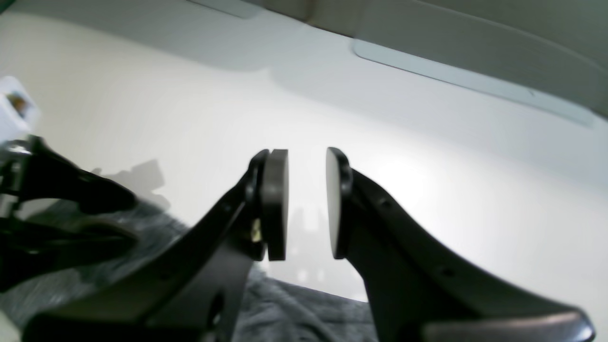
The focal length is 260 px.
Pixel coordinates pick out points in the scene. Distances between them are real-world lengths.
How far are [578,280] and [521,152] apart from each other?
0.725 ft

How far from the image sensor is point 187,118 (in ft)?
1.347

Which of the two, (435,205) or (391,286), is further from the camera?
(435,205)

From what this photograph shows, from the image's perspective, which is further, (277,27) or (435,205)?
(277,27)

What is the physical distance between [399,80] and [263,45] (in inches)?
11.22

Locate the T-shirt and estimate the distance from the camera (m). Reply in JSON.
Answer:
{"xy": [294, 309], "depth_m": 0.288}

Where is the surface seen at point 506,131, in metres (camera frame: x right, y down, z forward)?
(0.389, -0.077, 0.500)

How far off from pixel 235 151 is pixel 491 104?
0.522 m

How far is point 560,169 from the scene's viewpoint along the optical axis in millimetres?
470

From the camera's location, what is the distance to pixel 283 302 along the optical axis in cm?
29.2

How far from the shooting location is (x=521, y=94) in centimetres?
56.4

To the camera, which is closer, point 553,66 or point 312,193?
point 312,193

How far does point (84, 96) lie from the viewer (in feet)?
1.341

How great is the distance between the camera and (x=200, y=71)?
1.541 feet

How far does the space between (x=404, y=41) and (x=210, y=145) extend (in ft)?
1.517

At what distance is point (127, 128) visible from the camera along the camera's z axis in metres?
0.388

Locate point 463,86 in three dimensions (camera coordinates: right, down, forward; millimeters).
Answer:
(336, -180, 550)

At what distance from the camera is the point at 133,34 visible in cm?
49.6
